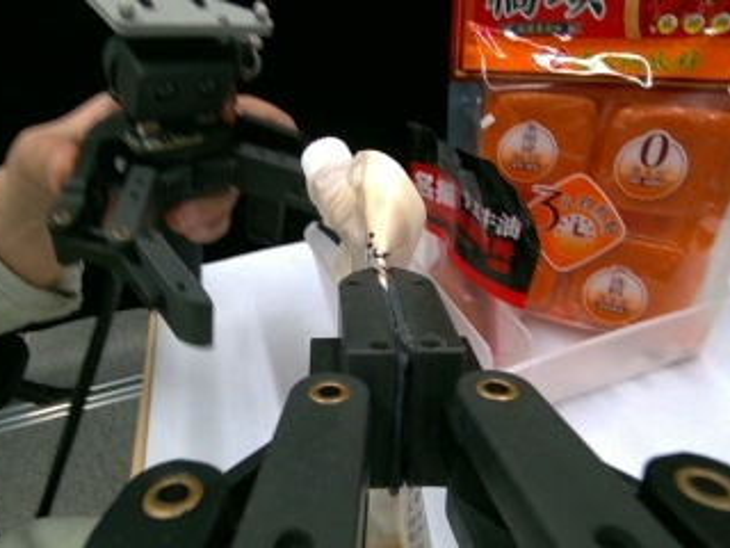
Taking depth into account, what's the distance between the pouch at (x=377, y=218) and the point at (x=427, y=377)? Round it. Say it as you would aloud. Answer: Six centimetres
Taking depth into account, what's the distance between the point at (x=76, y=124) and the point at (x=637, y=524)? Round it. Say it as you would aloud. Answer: Twenty-six centimetres
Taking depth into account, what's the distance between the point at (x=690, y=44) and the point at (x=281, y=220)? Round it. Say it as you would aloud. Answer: Twenty-three centimetres
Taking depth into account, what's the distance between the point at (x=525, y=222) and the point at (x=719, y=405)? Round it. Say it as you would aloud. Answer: Seventeen centimetres
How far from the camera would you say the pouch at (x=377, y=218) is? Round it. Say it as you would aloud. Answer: Thirteen centimetres
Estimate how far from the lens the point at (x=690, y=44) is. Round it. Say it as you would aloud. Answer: Twenty-six centimetres
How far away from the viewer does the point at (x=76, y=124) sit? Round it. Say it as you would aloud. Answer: Twenty-three centimetres
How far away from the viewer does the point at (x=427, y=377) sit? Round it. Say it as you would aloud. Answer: Eight centimetres
